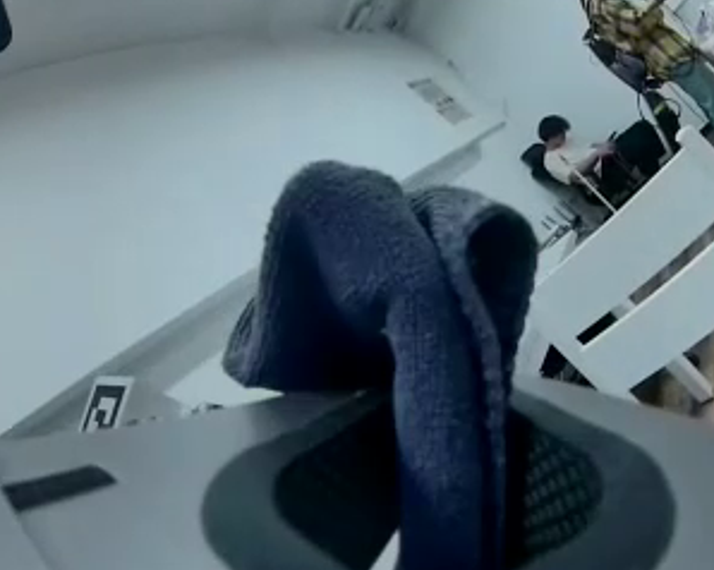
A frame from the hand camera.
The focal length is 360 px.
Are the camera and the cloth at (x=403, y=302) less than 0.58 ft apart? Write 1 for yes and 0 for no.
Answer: 1
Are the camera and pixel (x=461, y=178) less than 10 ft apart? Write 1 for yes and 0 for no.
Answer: 1
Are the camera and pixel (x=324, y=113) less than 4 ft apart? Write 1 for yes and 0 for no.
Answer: 0
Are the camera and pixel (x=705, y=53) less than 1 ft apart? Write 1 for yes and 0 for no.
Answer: 0
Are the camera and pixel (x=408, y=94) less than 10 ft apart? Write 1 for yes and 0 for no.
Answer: 1
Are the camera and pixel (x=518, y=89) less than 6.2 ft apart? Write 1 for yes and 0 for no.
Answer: 0
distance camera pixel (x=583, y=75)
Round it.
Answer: It's 7 ft away.
